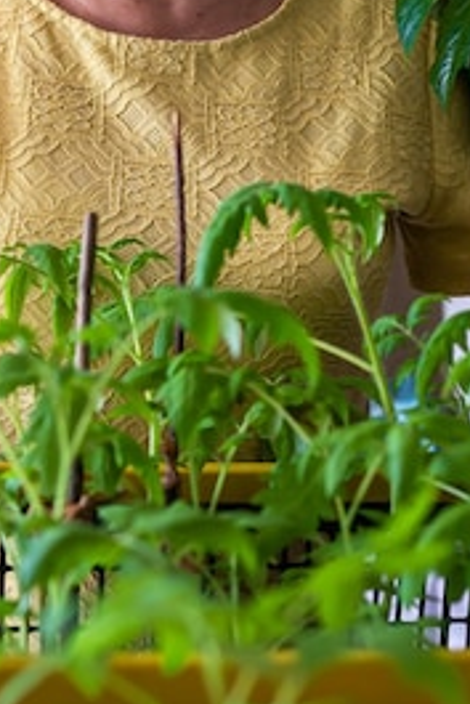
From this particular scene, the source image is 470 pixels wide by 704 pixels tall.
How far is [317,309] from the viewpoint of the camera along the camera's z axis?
1.58m

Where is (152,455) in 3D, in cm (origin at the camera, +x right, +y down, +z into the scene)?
(-4, 5, 110)

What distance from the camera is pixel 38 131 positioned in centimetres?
157

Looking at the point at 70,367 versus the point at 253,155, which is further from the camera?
the point at 253,155

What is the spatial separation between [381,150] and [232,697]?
91cm

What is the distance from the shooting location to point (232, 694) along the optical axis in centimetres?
75

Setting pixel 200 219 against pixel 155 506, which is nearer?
pixel 155 506

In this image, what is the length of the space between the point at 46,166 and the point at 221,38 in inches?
6.4

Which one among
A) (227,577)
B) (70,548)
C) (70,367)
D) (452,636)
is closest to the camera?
(70,548)

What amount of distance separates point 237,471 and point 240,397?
4cm

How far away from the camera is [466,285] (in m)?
1.69

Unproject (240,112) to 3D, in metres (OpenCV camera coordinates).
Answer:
(0.00, -0.17, 1.60)

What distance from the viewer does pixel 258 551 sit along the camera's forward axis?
966 millimetres

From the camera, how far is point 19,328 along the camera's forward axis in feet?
3.36

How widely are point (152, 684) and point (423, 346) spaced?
346 mm

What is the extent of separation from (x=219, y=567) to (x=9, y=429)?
45cm

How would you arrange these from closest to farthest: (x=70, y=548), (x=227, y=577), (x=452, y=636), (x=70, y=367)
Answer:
1. (x=70, y=548)
2. (x=70, y=367)
3. (x=227, y=577)
4. (x=452, y=636)

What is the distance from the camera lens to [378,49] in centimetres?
164

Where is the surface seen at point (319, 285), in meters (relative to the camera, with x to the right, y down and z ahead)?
(0.06, -0.05, 1.57)

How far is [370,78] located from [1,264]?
511 mm

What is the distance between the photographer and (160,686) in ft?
2.56

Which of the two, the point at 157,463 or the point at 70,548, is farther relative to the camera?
the point at 157,463

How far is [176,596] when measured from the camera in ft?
2.27
